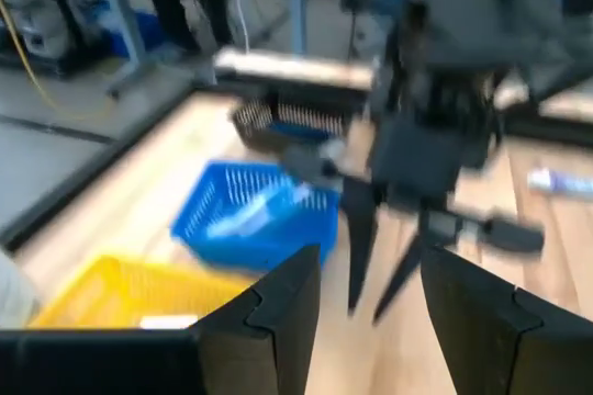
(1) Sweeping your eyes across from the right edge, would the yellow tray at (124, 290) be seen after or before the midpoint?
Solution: after
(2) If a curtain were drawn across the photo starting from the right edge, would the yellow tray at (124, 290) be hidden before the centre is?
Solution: no
